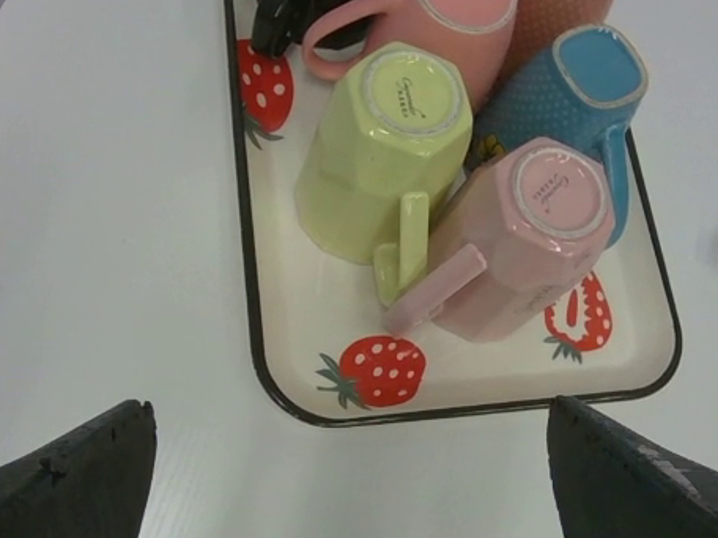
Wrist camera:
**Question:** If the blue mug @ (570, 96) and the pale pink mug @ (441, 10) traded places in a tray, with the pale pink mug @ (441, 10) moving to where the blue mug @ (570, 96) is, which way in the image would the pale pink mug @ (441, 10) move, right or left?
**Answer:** right

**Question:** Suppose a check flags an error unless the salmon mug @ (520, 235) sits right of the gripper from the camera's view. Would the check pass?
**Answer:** yes

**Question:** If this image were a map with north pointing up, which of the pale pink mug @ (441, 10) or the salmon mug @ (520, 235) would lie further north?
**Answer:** the pale pink mug

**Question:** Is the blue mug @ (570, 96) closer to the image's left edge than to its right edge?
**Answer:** no

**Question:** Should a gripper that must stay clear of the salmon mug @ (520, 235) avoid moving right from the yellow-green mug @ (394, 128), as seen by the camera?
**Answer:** yes

